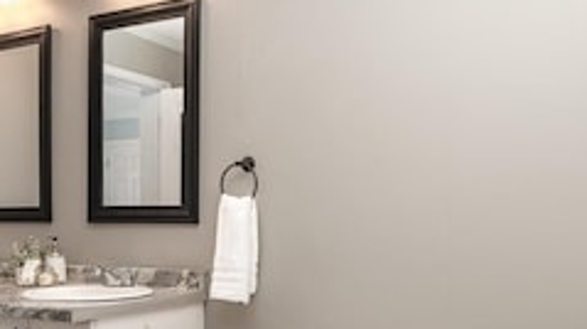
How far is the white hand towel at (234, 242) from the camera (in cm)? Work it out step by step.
Endpoints: (242, 196), (231, 302)
Actual span ≈ 38.1 cm
Apparent span = sqrt((242 - 231)^2 + (302 - 196)^2) = 107 px
Focal length ≈ 600 px
Depth = focal length * actual span / apparent span = 600 * 38.1 / 107 = 213.6 cm
